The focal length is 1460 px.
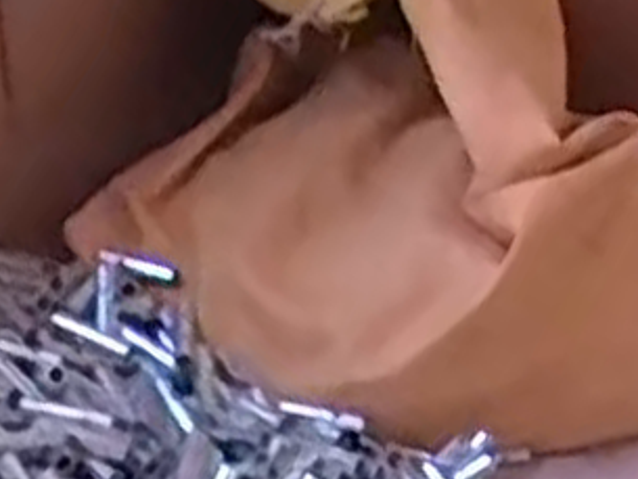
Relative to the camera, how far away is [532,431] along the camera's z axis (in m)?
0.710

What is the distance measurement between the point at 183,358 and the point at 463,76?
0.635 ft

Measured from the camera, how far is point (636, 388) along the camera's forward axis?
713 mm

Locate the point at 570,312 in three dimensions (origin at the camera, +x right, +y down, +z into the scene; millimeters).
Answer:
(118, 35, 683)

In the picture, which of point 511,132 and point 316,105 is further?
point 316,105

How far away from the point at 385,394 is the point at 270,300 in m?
0.073

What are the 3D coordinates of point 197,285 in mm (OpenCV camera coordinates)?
(-60, 23, 736)

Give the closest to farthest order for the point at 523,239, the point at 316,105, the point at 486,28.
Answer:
the point at 523,239 < the point at 486,28 < the point at 316,105

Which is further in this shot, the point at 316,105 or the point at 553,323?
the point at 316,105

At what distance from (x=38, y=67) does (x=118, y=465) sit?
0.945 feet

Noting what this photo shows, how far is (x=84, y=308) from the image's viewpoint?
2.329 feet

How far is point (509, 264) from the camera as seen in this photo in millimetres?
666

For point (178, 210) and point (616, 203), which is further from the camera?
point (178, 210)

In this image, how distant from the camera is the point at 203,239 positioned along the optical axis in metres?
0.747

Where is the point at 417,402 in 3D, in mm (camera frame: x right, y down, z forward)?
(47, 77, 693)

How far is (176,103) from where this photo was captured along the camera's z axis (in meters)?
0.882

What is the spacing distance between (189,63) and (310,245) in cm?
19.3

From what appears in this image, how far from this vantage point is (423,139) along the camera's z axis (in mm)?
784

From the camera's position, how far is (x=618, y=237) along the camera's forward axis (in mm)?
659

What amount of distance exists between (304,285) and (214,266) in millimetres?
51

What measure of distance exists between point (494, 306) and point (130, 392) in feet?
0.566

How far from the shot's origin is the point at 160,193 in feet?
2.540

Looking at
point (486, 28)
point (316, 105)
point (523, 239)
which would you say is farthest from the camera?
point (316, 105)
